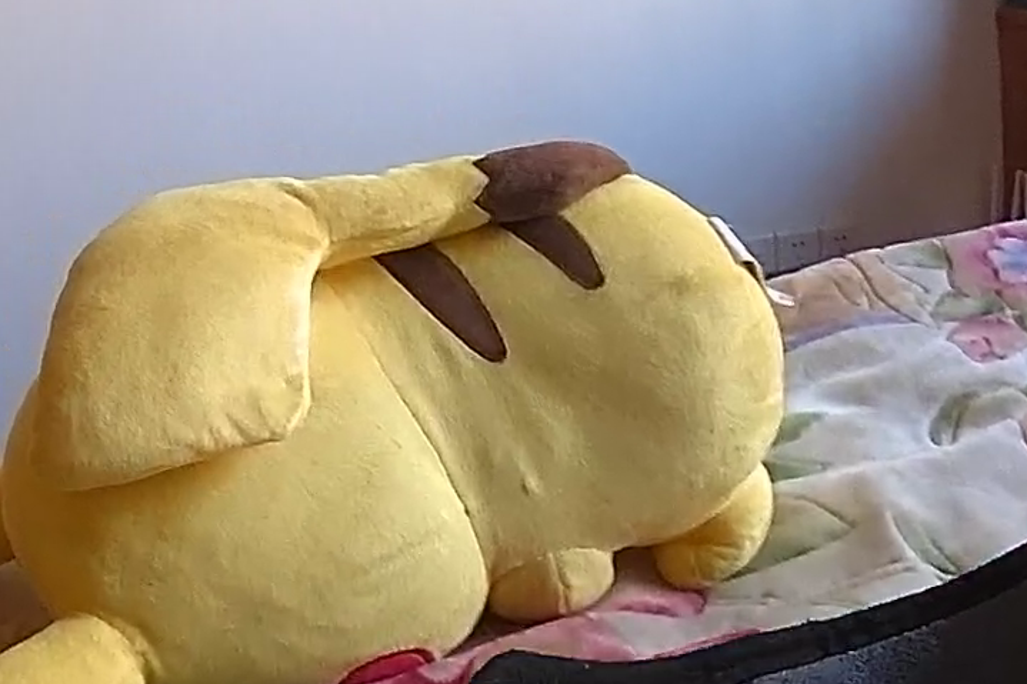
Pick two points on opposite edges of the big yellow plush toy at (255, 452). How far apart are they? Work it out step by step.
True size ≈ 22.5 cm
Edges: (161, 195), (338, 679)
Size in the image = √((338 - 161)² + (679 - 195)²) = 515 px
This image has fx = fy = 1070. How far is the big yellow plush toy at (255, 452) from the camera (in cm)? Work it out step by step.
Depth = focal length × true size / size in the image = 1070 × 22.5 / 515 = 46.7 cm
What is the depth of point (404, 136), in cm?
141.6
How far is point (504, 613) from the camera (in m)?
0.51
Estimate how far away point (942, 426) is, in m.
0.65
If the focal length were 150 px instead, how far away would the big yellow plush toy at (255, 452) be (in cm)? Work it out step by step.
Depth = focal length × true size / size in the image = 150 × 22.5 / 515 = 6.6 cm
